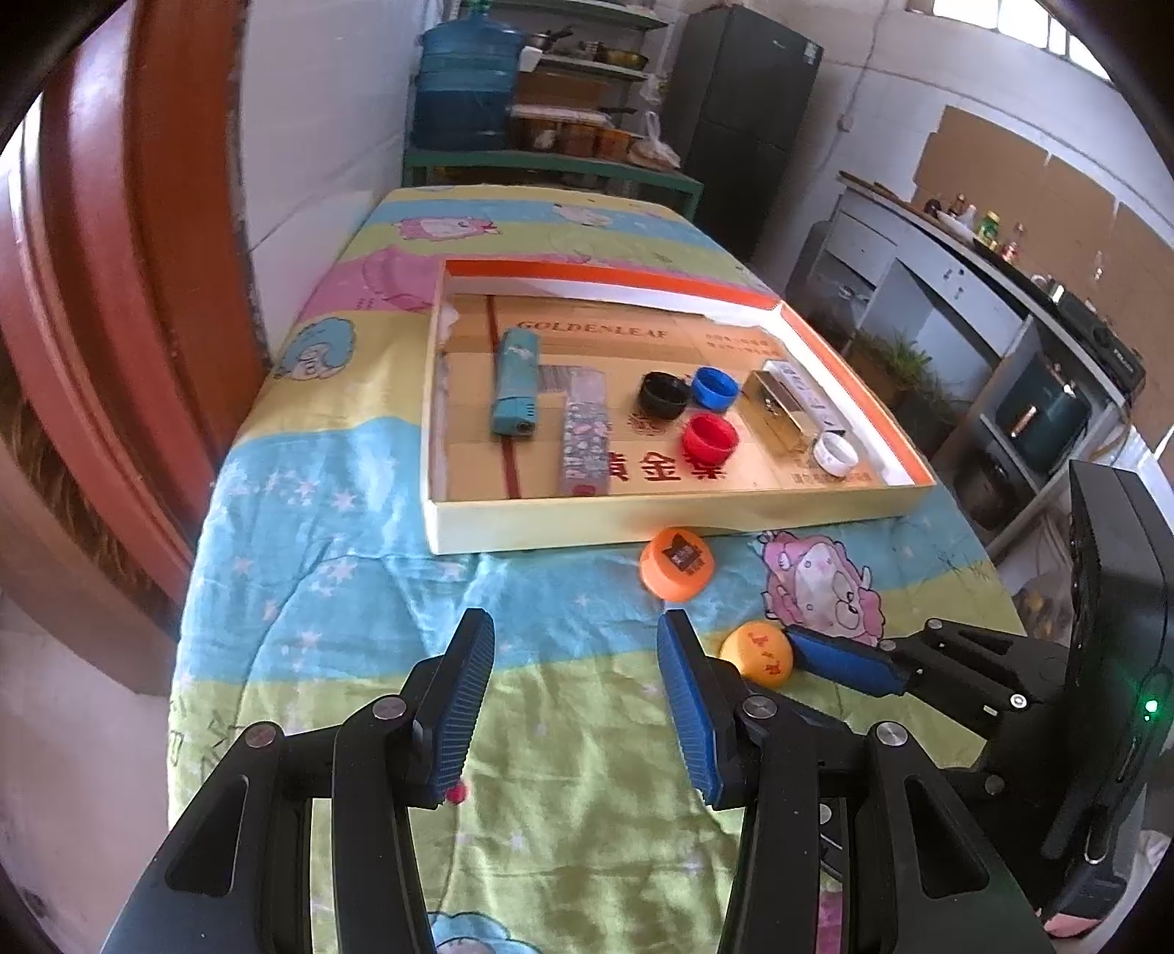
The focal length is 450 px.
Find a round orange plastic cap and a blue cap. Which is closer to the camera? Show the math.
Round orange plastic cap: at (674, 561), depth ≈ 18.0 cm
Blue cap: at (715, 389), depth ≈ 28.3 cm
Comparison: 18.0 < 28.3
Answer: round orange plastic cap
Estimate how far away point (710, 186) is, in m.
1.79
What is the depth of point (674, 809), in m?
0.13
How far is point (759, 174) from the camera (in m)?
1.75
